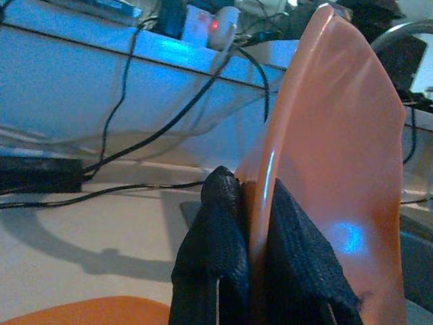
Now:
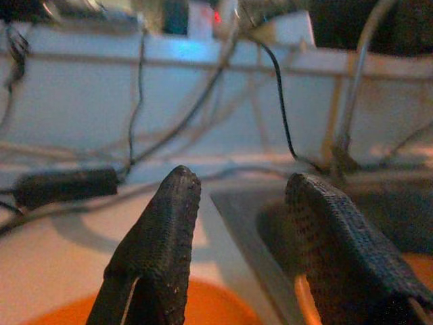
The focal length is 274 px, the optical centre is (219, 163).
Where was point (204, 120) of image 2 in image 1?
[185, 128]
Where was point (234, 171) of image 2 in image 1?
hidden
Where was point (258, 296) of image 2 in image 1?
out of view
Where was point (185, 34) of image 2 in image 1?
[180, 37]
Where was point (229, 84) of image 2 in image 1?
[217, 95]
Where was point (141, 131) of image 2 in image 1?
[118, 128]
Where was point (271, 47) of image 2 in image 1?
[263, 66]
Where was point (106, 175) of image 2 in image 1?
[73, 169]
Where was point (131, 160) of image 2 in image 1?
[102, 157]
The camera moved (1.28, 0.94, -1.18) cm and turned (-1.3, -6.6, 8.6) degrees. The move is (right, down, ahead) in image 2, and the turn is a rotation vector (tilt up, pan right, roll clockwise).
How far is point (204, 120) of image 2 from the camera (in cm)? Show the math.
Same point in image 1: (185, 128)
Lens distortion: small
With the camera's turn undone = (185, 128) rotated by (1.3, 6.6, -8.6) degrees = (211, 125)
Disparity in x = 211 - 204 = 7 px, too small to triangulate
Estimated depth ~ 47.7 cm
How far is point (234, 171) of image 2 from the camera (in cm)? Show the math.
Same point in image 1: hidden, so can't triangulate
Estimated depth ~ 51.3 cm
